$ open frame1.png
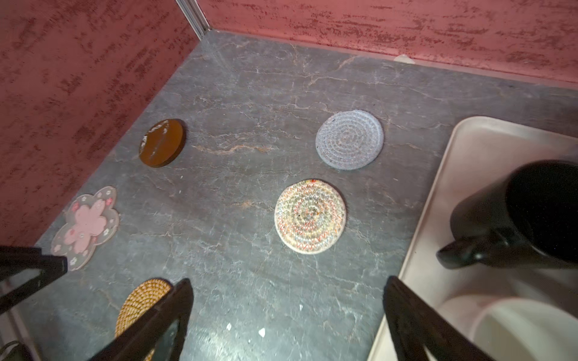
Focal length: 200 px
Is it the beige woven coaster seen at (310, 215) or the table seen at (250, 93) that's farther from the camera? The table
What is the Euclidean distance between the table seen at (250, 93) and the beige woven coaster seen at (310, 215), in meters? 0.286 m
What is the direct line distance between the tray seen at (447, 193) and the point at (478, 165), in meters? 0.056 m
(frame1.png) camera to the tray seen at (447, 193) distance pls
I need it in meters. 0.267 m
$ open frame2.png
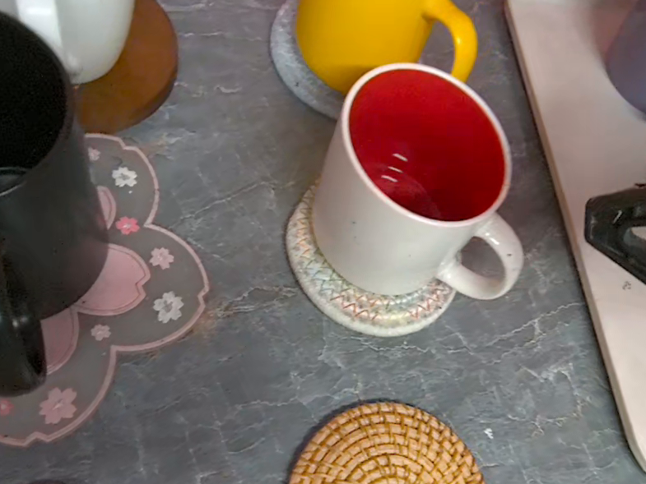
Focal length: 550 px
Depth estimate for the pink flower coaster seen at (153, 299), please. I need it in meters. 0.288 m
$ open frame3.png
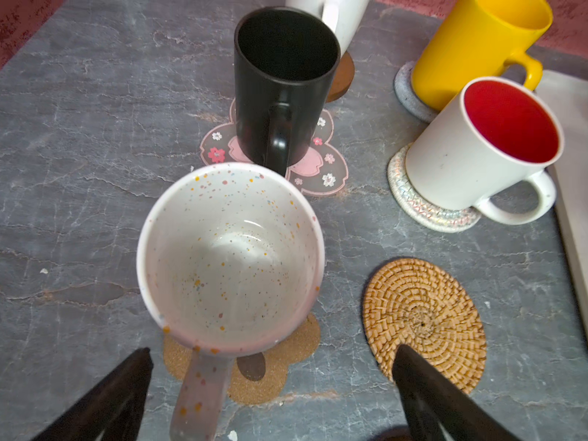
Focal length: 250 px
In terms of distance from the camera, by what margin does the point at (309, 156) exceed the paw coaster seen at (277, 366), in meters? 0.083 m
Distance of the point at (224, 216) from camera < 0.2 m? Yes
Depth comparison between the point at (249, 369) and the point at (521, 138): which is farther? The point at (521, 138)
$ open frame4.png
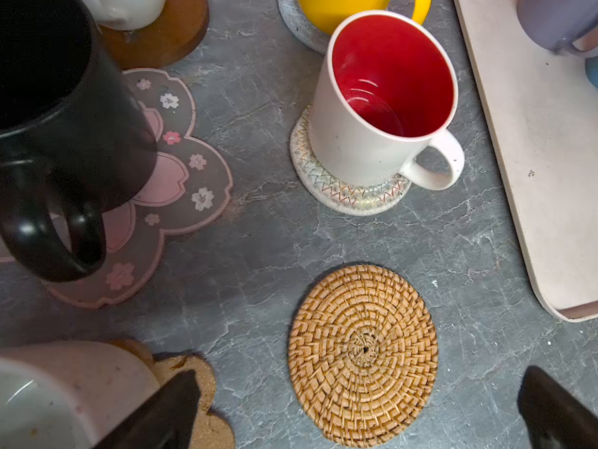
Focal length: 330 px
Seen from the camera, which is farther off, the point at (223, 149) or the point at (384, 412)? The point at (223, 149)
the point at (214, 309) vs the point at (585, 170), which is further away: The point at (585, 170)
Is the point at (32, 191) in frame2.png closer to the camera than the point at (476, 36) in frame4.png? Yes
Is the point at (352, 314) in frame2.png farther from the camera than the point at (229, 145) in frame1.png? No
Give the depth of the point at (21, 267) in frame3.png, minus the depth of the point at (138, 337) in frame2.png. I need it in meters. -0.097 m
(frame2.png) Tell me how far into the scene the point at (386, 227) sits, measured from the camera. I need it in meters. 0.251 m
